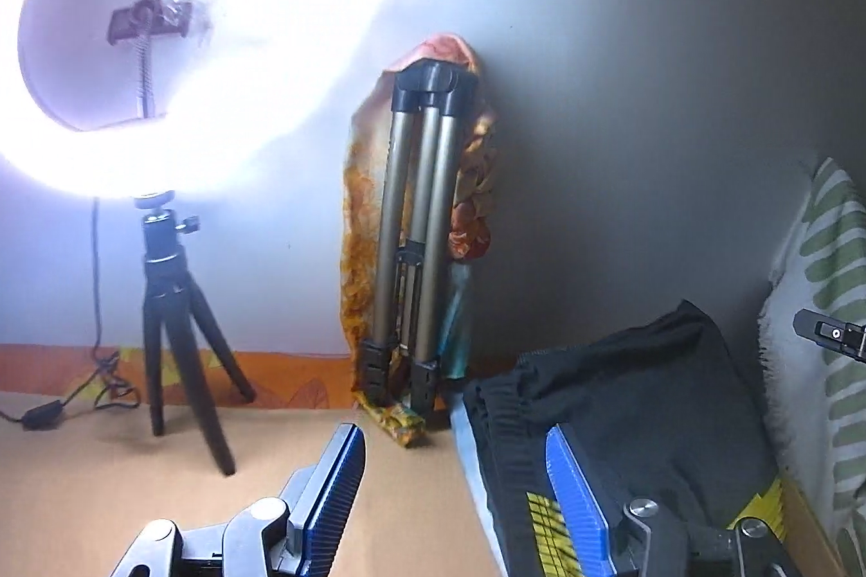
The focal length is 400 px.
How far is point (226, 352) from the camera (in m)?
0.272
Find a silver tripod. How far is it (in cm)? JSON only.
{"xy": [436, 92], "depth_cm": 22.1}
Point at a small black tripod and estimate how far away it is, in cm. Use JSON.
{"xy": [175, 301], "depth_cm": 20.0}
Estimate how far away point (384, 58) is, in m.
0.231
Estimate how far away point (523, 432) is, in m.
0.232
